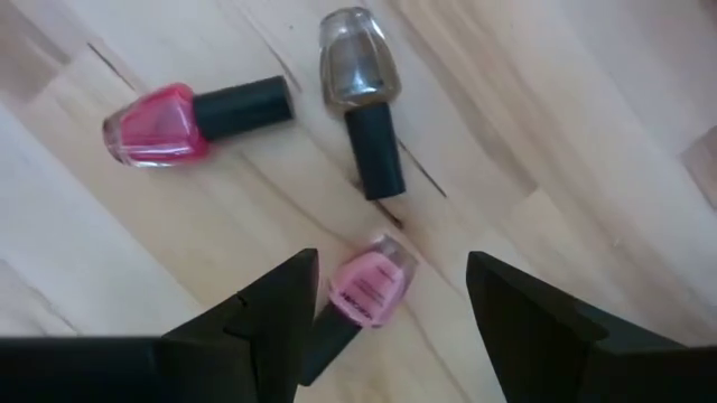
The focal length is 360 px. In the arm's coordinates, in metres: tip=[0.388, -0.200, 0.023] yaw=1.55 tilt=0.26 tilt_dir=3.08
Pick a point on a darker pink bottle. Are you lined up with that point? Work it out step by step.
Darker pink bottle: pixel (192, 116)
Where the gripper would land: (383, 240)
Error right in the image ≈ -0.068 m
Error up in the image ≈ 0.046 m
Image right, in the arm's axes = (cos(yaw), sin(yaw)) = (cos(1.55), sin(1.55)) = (0.021, 1.000)
Image up, in the arm's axes = (-sin(yaw), cos(yaw)) = (-1.000, 0.021)
Move = error right × image right + error up × image up = -0.068 × (0.021, 1.000) + 0.046 × (-1.000, 0.021) = (-0.047, -0.067) m
New position = tip + move = (0.388, -0.200) + (-0.047, -0.067) = (0.341, -0.267) m
Distance to move = √((-0.047)² + (-0.067)²) = 0.082 m
Lined up (within 0.02 m)? 0.082 ≥ 0.02, so no
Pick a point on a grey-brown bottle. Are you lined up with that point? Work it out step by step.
Grey-brown bottle: pixel (361, 90)
Where the gripper would land: (383, 240)
Error right in the image ≈ -0.009 m
Error up in the image ≈ 0.055 m
Image right, in the arm's axes = (cos(yaw), sin(yaw)) = (cos(1.55), sin(1.55)) = (0.021, 1.000)
Image up, in the arm's axes = (-sin(yaw), cos(yaw)) = (-1.000, 0.021)
Move = error right × image right + error up × image up = -0.009 × (0.021, 1.000) + 0.055 × (-1.000, 0.021) = (-0.055, -0.008) m
New position = tip + move = (0.388, -0.200) + (-0.055, -0.008) = (0.333, -0.208) m
Distance to move = √((-0.055)² + (-0.008)²) = 0.056 m
Lined up (within 0.02 m)? 0.056 ≥ 0.02, so no
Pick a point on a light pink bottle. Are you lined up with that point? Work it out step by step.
Light pink bottle: pixel (364, 287)
Where the gripper would land: (383, 240)
Error right in the image ≈ -0.008 m
Error up in the image ≈ -0.016 m
Image right, in the arm's axes = (cos(yaw), sin(yaw)) = (cos(1.55), sin(1.55)) = (0.021, 1.000)
Image up, in the arm's axes = (-sin(yaw), cos(yaw)) = (-1.000, 0.021)
Move = error right × image right + error up × image up = -0.008 × (0.021, 1.000) + (-0.016) × (-1.000, 0.021) = (0.016, -0.008) m
New position = tip + move = (0.388, -0.200) + (0.016, -0.008) = (0.404, -0.208) m
Distance to move = √(0.016² + (-0.008)²) = 0.018 m
Lined up (within 0.02 m)? 0.018 < 0.02, so yes
